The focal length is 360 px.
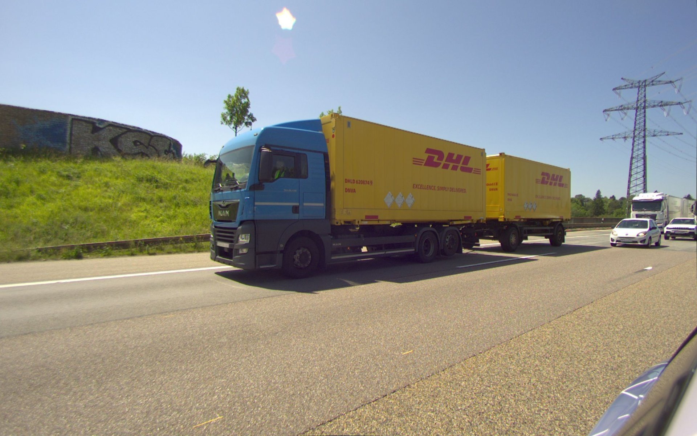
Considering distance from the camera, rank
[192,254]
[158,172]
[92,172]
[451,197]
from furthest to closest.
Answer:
1. [158,172]
2. [92,172]
3. [192,254]
4. [451,197]

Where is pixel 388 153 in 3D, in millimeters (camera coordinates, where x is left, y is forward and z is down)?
(-1291, 10293, -1669)

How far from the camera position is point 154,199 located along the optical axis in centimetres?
1833

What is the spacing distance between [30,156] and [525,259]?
2298 centimetres

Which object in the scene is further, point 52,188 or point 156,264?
point 52,188

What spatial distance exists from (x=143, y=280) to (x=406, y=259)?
7771mm

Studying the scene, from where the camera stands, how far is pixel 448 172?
40.0 feet

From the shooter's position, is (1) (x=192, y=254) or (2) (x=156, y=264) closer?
(2) (x=156, y=264)

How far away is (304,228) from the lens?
845 cm

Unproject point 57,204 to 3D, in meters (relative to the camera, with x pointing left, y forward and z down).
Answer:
(12.29, 15.48, -0.38)

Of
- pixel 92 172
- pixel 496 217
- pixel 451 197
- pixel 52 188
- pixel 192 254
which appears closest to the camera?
pixel 451 197

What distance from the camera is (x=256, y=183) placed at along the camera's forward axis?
307 inches

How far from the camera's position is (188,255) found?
515 inches

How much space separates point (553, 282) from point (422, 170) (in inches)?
189

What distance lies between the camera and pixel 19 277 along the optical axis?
8393 mm

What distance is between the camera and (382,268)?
397 inches

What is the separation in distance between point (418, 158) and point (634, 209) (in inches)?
1379

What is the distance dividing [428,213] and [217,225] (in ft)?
20.8

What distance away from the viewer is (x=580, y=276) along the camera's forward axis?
8876 millimetres

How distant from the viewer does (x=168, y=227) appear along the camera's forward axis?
54.5 feet

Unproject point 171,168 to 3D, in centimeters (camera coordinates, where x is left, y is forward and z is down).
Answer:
(1012, 2117, -255)

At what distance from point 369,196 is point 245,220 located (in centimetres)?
343
